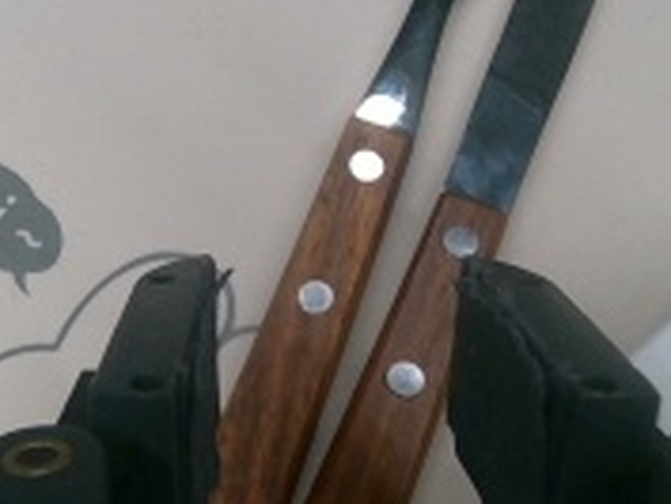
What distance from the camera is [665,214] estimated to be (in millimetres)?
158

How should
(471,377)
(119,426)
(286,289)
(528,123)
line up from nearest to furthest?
(119,426) < (471,377) < (286,289) < (528,123)

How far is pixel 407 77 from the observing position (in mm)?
164

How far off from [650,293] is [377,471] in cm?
6.0

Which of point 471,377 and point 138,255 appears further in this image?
point 138,255

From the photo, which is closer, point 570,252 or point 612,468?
point 612,468

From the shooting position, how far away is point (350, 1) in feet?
0.584

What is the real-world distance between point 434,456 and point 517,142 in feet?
0.200

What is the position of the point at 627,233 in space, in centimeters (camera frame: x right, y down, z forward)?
(5.3, -0.3, 15.6)

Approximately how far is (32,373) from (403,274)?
7.0 centimetres

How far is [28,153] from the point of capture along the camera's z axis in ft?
0.534

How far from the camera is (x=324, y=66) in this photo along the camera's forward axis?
17.2 centimetres

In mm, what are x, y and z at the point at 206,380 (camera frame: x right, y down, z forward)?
(-14, 14, 89)

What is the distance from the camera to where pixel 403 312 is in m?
0.139

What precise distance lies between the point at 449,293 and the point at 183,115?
6.6 centimetres

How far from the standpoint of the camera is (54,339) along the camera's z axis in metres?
0.147

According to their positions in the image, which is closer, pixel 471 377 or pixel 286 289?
pixel 471 377

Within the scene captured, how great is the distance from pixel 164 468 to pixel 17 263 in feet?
0.306

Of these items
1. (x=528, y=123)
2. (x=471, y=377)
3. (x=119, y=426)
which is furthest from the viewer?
(x=528, y=123)

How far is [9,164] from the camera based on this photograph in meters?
0.162

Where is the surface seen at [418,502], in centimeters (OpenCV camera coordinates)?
(1.4, 4.1, 13.5)

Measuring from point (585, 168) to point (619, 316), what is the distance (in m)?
0.030

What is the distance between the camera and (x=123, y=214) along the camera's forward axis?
157mm
